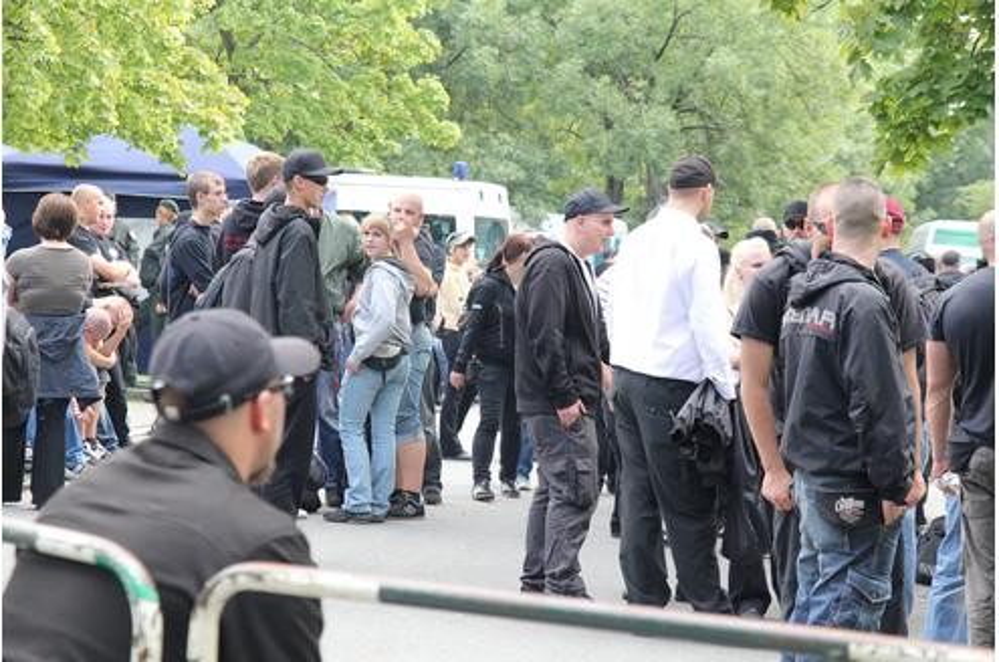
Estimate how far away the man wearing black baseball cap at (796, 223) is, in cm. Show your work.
Edges: (795, 200), (793, 240)
True size ≈ 23.4 cm
Size in the image = √((795 - 793)² + (240 - 200)²) = 40 px
Focal length ≈ 2150 px
Depth = focal length × true size / size in the image = 2150 × 23.4 / 40 = 1257.8 cm
